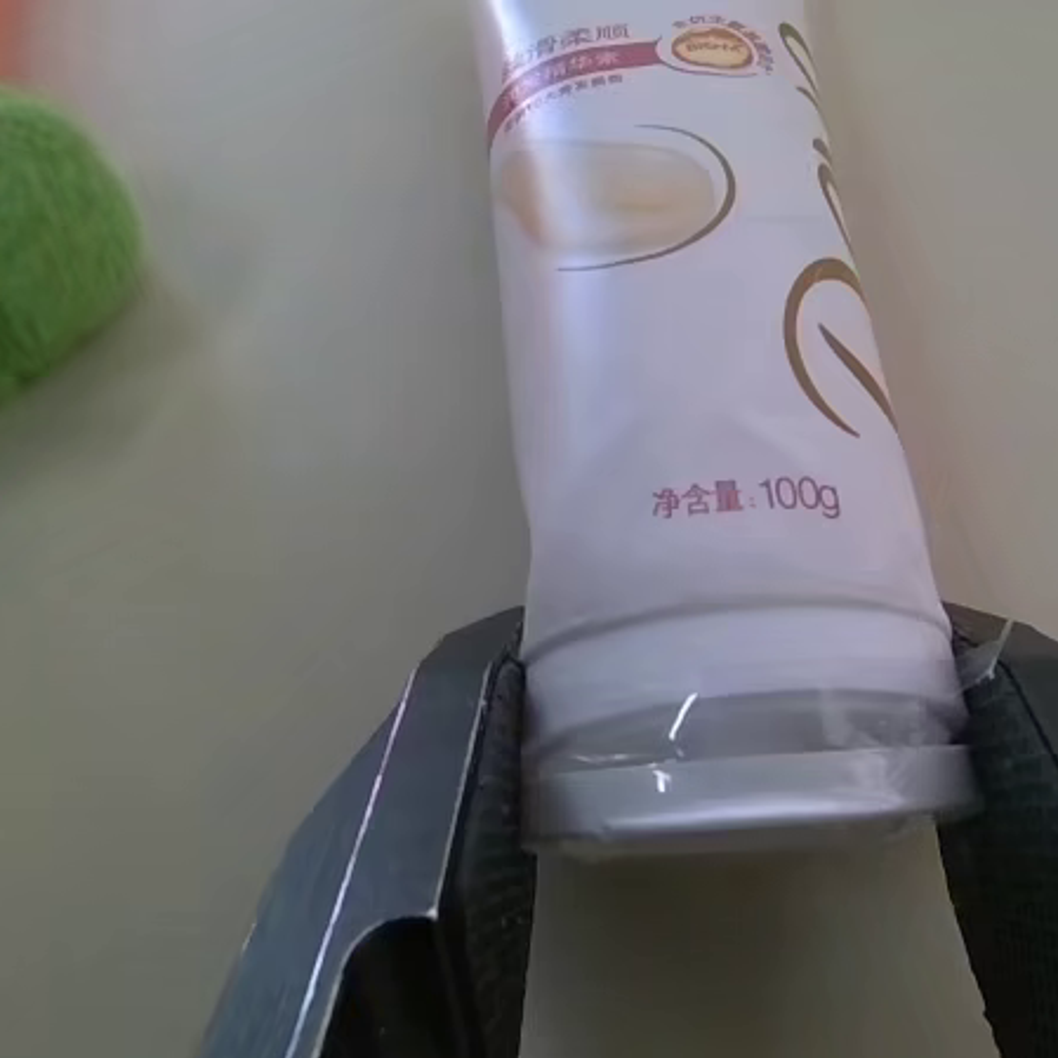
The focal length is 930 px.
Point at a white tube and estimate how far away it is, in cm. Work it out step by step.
Pixel: (710, 401)
Endpoints: (514, 429), (890, 407)
Size in the image = √((890 − 514)² + (429 − 407)²) = 377 px
Real size ≈ 3.9 cm
Depth = focal length × real size ÷ size in the image = 930 × 3.9 ÷ 377 = 9.6 cm
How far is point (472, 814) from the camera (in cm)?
6.4
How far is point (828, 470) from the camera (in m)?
0.085
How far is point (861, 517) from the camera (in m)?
0.083
